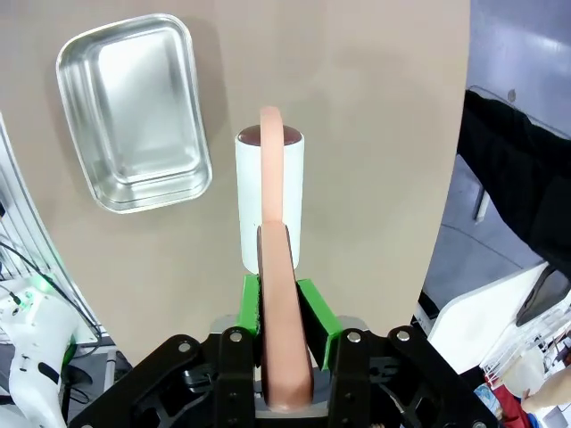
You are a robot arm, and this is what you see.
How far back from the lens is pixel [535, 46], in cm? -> 125.8
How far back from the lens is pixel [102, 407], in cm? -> 6.9
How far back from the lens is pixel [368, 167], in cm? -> 42.0
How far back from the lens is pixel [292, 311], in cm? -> 12.6
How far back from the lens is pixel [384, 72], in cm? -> 35.2
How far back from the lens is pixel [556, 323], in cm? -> 90.9
